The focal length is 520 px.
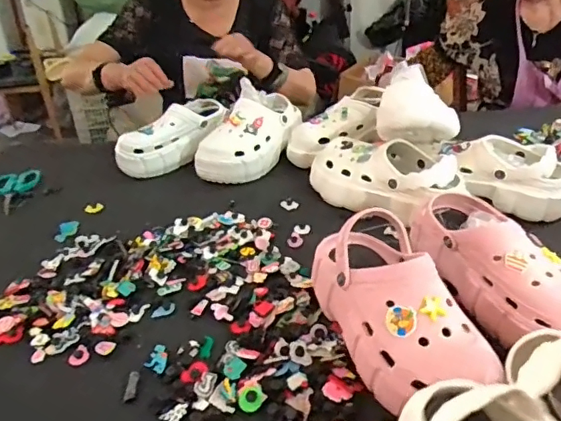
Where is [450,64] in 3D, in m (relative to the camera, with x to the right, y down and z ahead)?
(0.493, -0.423, 1.475)

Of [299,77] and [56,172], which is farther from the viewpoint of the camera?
[299,77]

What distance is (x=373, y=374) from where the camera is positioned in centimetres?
51.5

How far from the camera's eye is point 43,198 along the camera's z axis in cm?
95.4

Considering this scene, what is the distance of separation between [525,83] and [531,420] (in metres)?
1.14

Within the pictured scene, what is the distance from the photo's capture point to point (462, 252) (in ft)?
2.05

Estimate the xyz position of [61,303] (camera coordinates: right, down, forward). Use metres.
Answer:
(-0.278, 0.118, 0.673)

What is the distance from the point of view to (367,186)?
0.80 m

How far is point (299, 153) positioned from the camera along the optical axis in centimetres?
96.3

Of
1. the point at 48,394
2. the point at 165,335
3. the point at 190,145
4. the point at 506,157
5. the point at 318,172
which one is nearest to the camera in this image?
the point at 48,394

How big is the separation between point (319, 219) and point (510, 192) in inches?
11.64

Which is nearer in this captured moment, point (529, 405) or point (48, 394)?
point (529, 405)

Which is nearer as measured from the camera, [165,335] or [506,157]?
[165,335]

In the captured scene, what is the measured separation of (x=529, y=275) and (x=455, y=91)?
109.6cm

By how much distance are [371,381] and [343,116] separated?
22.06 inches

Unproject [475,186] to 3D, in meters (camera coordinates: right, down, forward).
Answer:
(0.306, -0.037, 0.810)

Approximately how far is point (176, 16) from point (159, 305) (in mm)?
849

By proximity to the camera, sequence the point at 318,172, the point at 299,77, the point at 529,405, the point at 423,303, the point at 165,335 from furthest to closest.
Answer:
the point at 299,77 > the point at 318,172 > the point at 165,335 > the point at 423,303 > the point at 529,405

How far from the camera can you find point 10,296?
0.68m

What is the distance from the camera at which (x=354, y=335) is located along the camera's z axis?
1.798ft

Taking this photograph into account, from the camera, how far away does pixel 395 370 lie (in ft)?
1.62

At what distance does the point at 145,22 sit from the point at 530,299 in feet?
3.44

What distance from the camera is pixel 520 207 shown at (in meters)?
0.79
